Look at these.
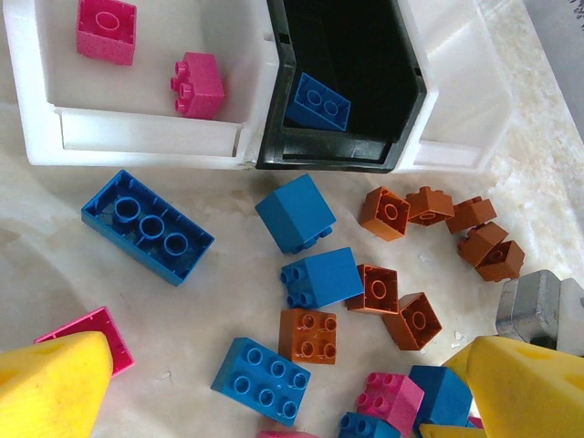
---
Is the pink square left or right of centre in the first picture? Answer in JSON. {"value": "left"}
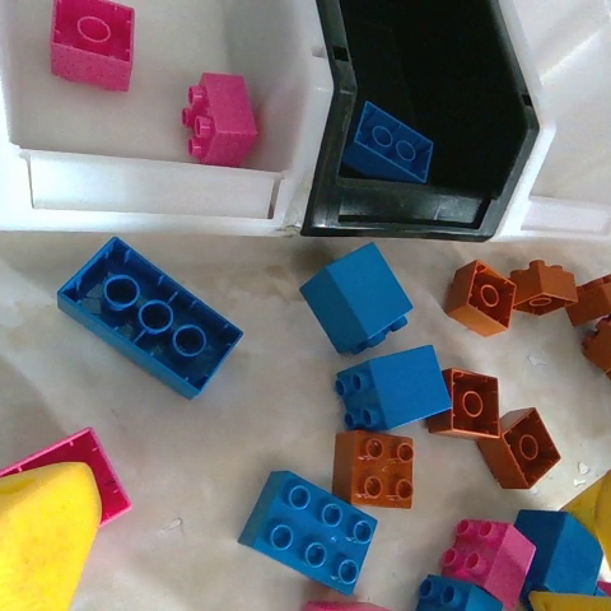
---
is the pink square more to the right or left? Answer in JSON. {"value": "left"}
